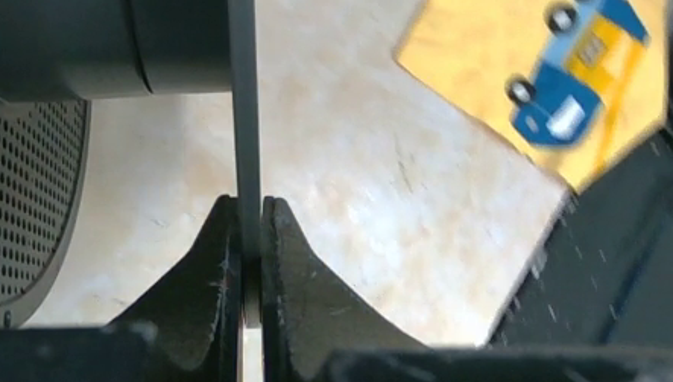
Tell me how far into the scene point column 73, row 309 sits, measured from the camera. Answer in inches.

The camera is 10.9in from point column 73, row 309.

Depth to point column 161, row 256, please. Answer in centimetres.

29.6cm.

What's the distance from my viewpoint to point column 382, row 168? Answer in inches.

About 13.8in.

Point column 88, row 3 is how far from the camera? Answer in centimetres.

That's 13.3cm.

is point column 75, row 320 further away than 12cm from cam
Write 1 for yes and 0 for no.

1

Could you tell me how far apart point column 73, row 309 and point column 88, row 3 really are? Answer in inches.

They're about 7.1in apart.

